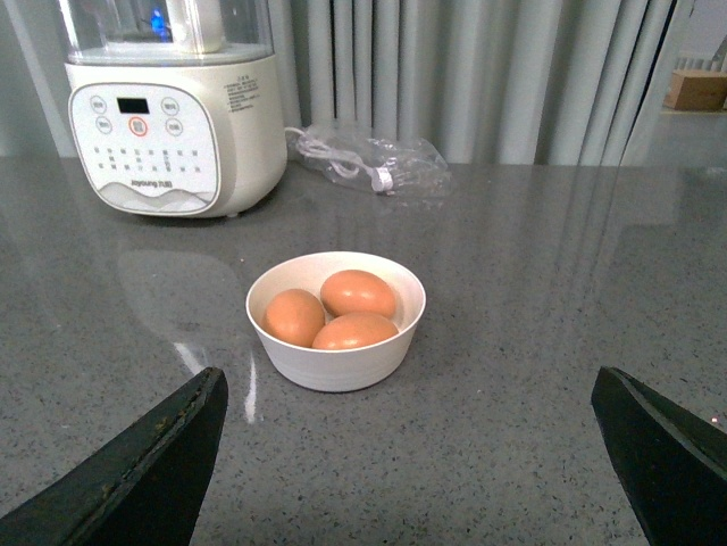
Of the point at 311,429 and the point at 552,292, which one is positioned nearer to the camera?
the point at 311,429

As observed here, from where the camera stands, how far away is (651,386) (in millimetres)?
294

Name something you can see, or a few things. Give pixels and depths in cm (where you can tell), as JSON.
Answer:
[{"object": "crumpled clear plastic bag", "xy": [369, 165]}, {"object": "round white bowl", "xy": [337, 362], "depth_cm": 26.0}, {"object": "grey curtain", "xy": [454, 68], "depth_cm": 66.2}]

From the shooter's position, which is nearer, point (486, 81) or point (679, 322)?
point (679, 322)

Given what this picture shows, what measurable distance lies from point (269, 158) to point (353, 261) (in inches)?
9.33

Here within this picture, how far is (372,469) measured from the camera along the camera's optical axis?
241 millimetres

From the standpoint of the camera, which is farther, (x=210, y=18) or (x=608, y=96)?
(x=608, y=96)

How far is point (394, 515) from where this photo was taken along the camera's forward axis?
0.719 ft

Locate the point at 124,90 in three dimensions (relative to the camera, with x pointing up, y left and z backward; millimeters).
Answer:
(176, 224, -419)

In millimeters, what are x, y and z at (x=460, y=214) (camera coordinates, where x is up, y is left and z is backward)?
(76, -114, -537)

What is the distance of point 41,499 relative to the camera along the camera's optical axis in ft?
0.203

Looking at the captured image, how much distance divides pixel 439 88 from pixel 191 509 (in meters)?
0.703

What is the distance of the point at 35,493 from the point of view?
0.755ft

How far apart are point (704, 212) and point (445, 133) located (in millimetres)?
364

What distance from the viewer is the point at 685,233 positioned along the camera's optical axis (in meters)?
0.491

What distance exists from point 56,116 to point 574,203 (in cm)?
78.7

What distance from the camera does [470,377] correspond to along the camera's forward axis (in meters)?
0.300

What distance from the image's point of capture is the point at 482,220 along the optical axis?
20.63 inches
